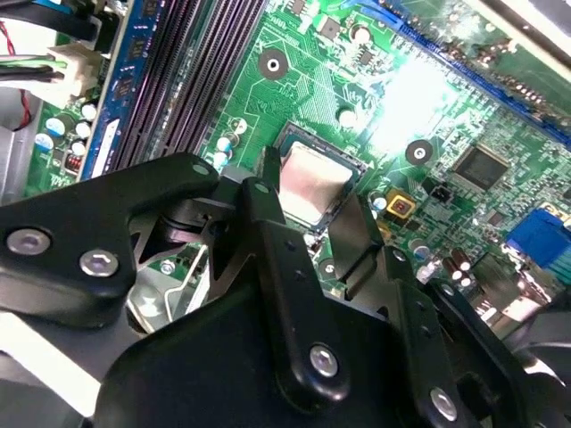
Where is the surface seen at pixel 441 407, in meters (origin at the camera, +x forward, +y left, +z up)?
(0.067, -0.030, -0.038)

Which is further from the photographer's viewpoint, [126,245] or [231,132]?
[231,132]

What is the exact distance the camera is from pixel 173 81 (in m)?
0.144

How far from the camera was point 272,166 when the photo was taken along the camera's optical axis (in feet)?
0.452

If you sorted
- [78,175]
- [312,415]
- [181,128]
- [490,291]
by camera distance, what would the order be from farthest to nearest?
1. [490,291]
2. [181,128]
3. [78,175]
4. [312,415]

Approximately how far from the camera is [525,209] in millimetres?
170

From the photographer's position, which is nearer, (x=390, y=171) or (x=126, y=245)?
(x=126, y=245)

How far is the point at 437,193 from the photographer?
0.523 feet

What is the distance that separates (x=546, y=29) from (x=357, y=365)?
8.1cm

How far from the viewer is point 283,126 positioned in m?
0.154

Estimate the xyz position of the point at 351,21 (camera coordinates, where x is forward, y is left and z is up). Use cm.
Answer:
(13.4, -2.6, 7.3)

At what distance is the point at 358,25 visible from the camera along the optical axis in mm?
134

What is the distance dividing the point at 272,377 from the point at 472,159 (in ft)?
0.453

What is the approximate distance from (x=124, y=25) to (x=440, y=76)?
11.8 centimetres

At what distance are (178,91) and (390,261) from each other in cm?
10.7

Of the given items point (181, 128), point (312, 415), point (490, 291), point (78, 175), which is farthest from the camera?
point (490, 291)

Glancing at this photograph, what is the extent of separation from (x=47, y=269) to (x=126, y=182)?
33mm

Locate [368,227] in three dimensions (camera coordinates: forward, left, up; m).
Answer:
(0.132, -0.031, -0.006)

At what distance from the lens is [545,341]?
0.435ft

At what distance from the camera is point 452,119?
0.151 m

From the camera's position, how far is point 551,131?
141mm

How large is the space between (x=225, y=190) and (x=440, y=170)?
103 mm

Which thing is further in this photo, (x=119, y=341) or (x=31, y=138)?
(x=31, y=138)
